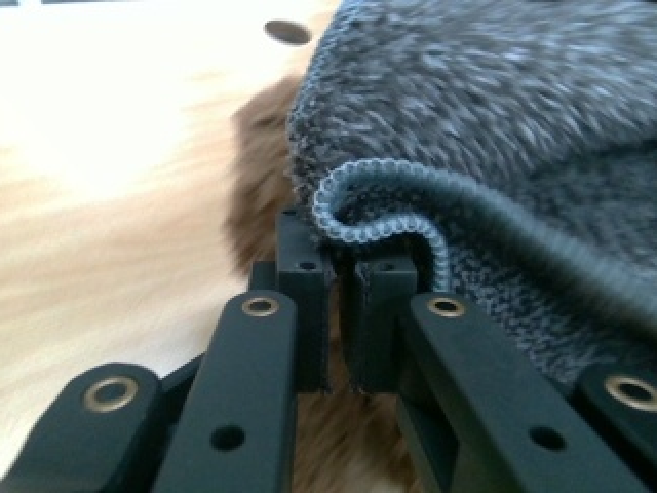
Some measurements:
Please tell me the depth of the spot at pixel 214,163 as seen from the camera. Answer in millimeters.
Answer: About 307 mm
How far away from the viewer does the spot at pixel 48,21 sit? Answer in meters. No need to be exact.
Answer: About 0.36 m
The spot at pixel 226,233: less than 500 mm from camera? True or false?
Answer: True
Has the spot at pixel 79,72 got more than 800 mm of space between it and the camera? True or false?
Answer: False
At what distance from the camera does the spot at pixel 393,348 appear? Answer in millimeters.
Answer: About 87 mm
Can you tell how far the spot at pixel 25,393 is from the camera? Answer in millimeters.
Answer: About 188 mm
